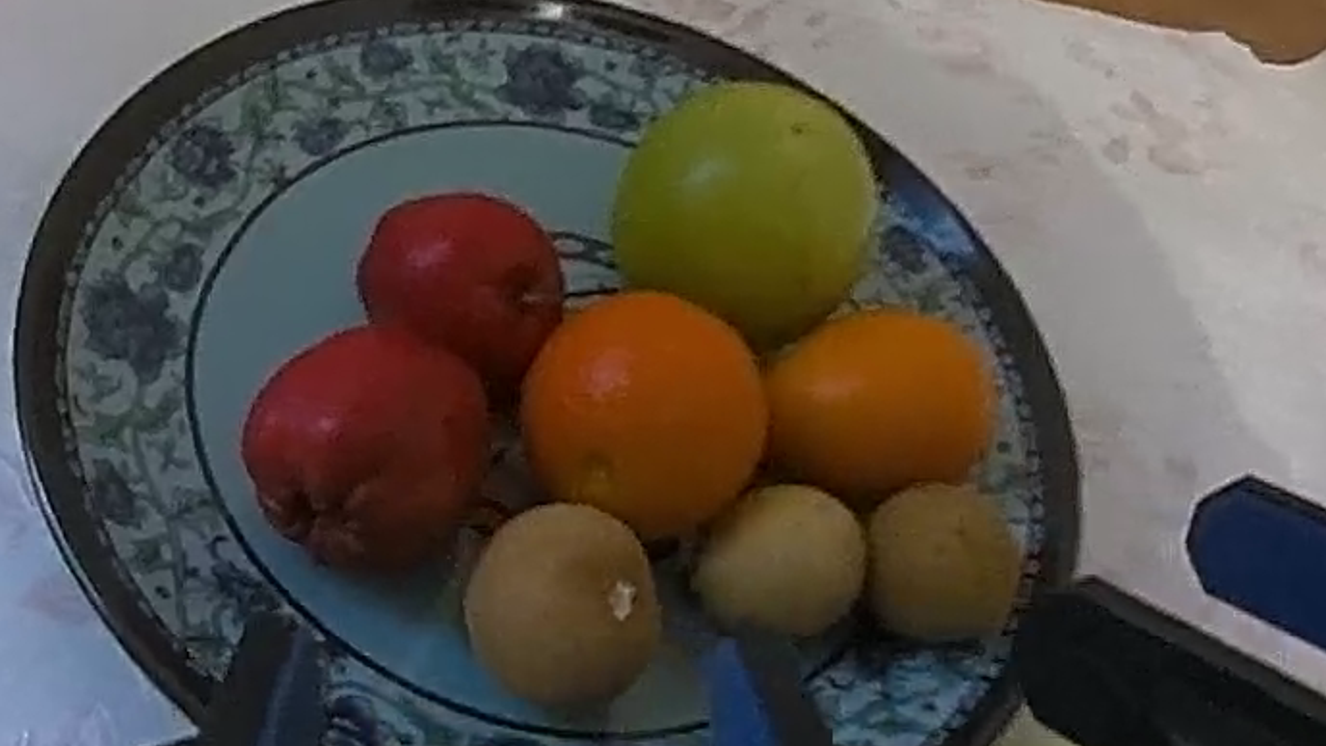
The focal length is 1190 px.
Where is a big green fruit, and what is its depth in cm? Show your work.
Pixel: (742, 211)
Edges: (632, 151), (867, 257)
Apparent size = sqrt((867 - 632)**2 + (257 - 151)**2) = 258 px
Physical size ~ 4.2 cm
Distance = focal length * physical size / apparent size = 1190 * 4.2 / 258 = 19.4 cm
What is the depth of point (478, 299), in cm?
16.8
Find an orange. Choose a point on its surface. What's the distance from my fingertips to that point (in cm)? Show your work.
Where the fingertips would meet: at (500, 664), depth ~ 13.1 cm
Orange: at (646, 411), depth ~ 15.7 cm
Forward = object depth - fingertip depth = 15.7 - 13.1 = 2.6 cm
Right of the fingertips ~ 1.9 cm
Down from the fingertips ~ -2.7 cm
Straight-line distance = sqrt(forward**2 + right**2 + down**2) = sqrt(2.6**2 + 1.9**2 + (-2.7)**2) = 4.2 cm
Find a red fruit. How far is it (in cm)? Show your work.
Pixel: (367, 436)
Edges: (314, 555), (416, 335)
Apparent size = sqrt((416 - 314)**2 + (555 - 335)**2) = 242 px
Physical size ~ 3.2 cm
Distance = focal length * physical size / apparent size = 1190 * 3.2 / 242 = 15.7 cm
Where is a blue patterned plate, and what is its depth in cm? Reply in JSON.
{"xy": [195, 245], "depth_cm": 19.2}
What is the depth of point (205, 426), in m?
0.173
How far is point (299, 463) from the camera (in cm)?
14.6
